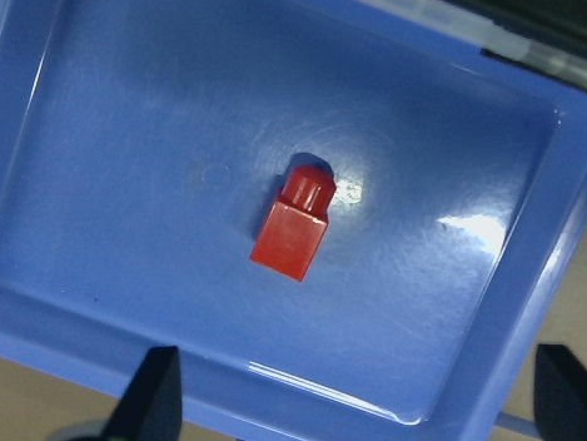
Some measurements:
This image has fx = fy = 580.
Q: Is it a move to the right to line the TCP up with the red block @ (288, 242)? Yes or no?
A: no
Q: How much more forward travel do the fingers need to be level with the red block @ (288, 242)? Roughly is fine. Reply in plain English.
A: Around 6 inches forward.
